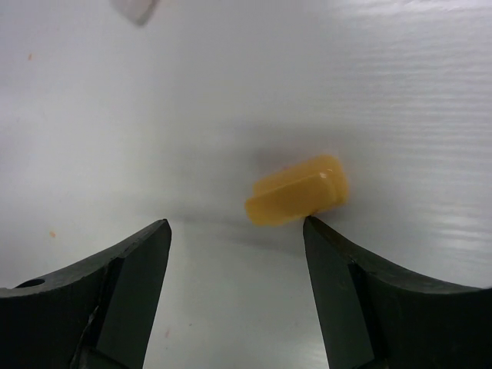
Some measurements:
In the photo, the tan-orange bin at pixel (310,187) is found to the right of the gripper.
